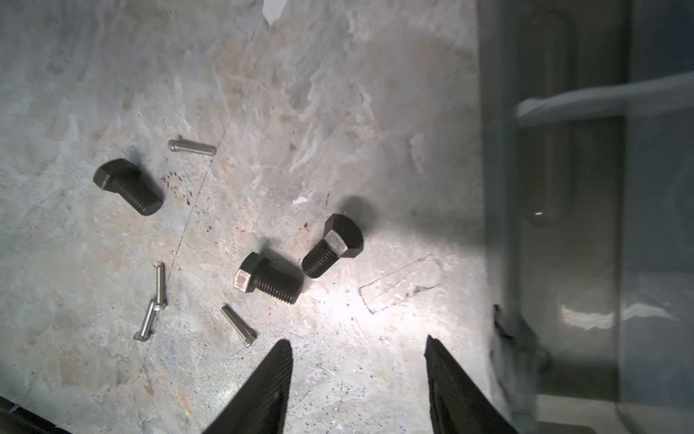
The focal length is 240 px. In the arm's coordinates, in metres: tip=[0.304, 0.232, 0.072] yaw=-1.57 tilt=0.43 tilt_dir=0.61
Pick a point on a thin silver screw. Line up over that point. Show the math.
Thin silver screw: pixel (160, 302)
Where the gripper would land: (378, 285)
Error right in the picture ~ -0.183 m
Error up in the picture ~ -0.032 m
Picture right, in the arm's axes = (cos(yaw), sin(yaw)) = (cos(-1.57), sin(-1.57)) = (0.001, -1.000)
Picture up, in the arm's axes = (-sin(yaw), cos(yaw)) = (1.000, 0.001)
Move = error right * picture right + error up * picture up = -0.183 * (0.001, -1.000) + (-0.032) * (1.000, 0.001) = (-0.032, 0.183) m
Goal = tip + move = (0.304, 0.232) + (-0.032, 0.183) = (0.272, 0.415) m
Length of the move = sqrt((-0.032)**2 + 0.183**2) = 0.186 m
Lined up before moving (within 0.02 m)? 0.186 >= 0.02, so no
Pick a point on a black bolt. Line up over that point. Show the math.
Black bolt: pixel (116, 177)
Where the gripper would land: (378, 285)
Error right in the picture ~ -0.192 m
Error up in the picture ~ 0.065 m
Picture right, in the arm's axes = (cos(yaw), sin(yaw)) = (cos(-1.57), sin(-1.57)) = (0.001, -1.000)
Picture up, in the arm's axes = (-sin(yaw), cos(yaw)) = (1.000, 0.001)
Move = error right * picture right + error up * picture up = -0.192 * (0.001, -1.000) + 0.065 * (1.000, 0.001) = (0.065, 0.192) m
Goal = tip + move = (0.304, 0.232) + (0.065, 0.192) = (0.369, 0.424) m
Length of the move = sqrt(0.065**2 + 0.192**2) = 0.203 m
Lined up before moving (within 0.02 m)? 0.203 >= 0.02, so no
